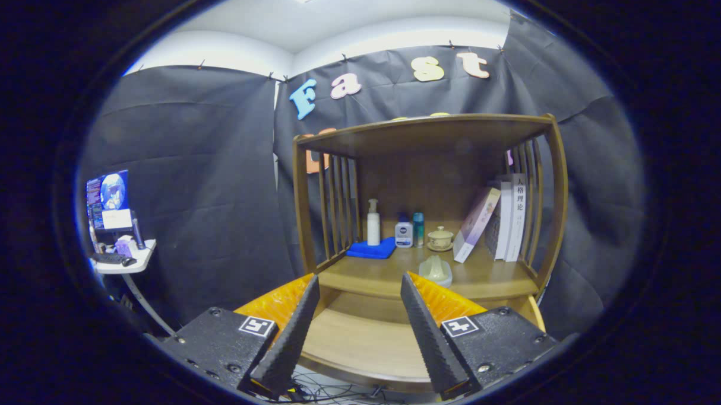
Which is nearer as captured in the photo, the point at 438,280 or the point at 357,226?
the point at 438,280

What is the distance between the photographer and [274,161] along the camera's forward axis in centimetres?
122.8

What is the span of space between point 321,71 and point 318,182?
1058 millimetres

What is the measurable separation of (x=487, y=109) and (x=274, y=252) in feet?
5.394

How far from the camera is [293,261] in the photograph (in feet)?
4.131

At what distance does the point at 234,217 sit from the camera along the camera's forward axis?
3.140 ft

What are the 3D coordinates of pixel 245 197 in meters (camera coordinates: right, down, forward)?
(-0.709, -0.032, 1.026)

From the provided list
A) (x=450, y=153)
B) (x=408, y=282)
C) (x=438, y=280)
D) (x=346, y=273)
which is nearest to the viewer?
(x=408, y=282)

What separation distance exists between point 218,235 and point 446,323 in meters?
1.190

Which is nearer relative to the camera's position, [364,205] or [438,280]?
[438,280]

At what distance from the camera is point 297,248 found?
122.8 centimetres

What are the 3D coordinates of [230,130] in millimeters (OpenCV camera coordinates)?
(-828, -519, 917)

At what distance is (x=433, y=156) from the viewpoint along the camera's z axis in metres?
0.597

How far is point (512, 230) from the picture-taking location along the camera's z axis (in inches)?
14.55

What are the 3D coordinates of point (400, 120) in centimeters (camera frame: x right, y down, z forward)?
(7.2, -17.1, 31.0)

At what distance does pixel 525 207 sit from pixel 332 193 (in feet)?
1.792

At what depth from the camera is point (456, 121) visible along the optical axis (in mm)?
279

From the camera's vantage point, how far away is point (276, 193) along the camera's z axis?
1210 millimetres

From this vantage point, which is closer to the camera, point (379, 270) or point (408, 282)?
point (408, 282)

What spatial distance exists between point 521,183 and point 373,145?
411 mm

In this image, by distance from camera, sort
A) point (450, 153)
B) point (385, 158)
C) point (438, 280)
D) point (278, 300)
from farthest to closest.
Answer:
point (385, 158) > point (450, 153) > point (438, 280) > point (278, 300)

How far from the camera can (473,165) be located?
1.775ft

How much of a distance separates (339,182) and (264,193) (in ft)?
2.544
